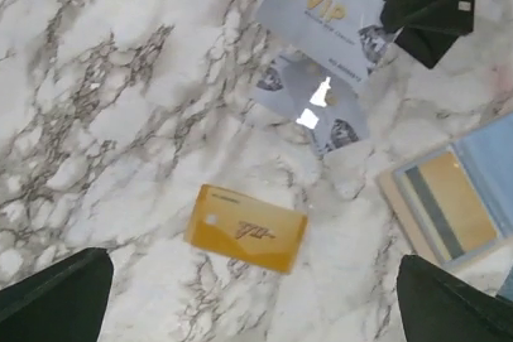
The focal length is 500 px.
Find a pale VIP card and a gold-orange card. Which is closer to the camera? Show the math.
Pale VIP card: at (315, 6), depth ≈ 31.5 cm
Gold-orange card: at (243, 227), depth ≈ 42.8 cm
Depths: 31.5 < 42.8
Closer: pale VIP card
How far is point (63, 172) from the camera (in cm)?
43.5
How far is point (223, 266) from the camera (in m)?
0.424
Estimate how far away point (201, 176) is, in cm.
43.7
